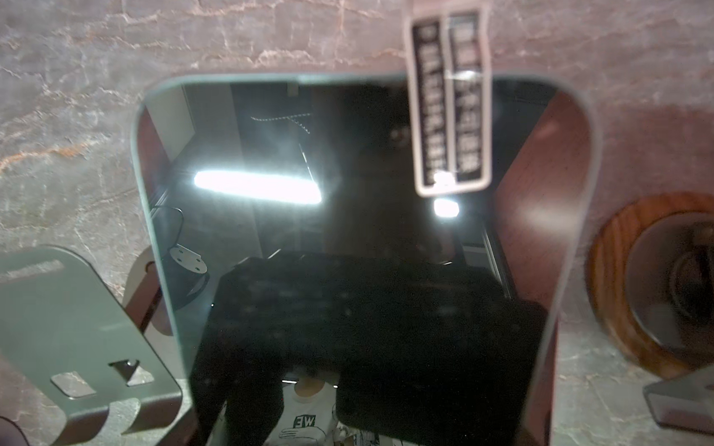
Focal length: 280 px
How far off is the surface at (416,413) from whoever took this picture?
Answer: 0.066 m
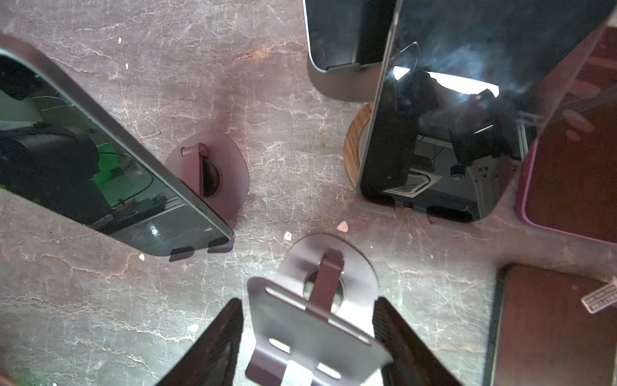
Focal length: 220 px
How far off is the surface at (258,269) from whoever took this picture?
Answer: 0.191 m
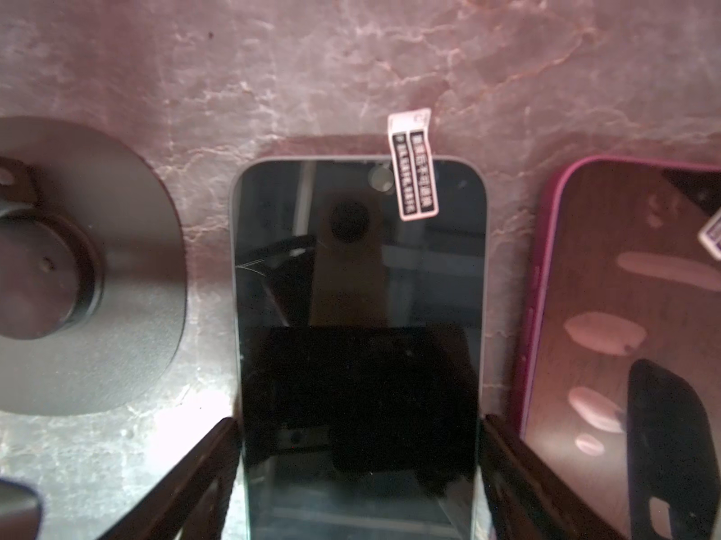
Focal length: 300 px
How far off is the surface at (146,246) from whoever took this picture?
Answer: 0.089 m
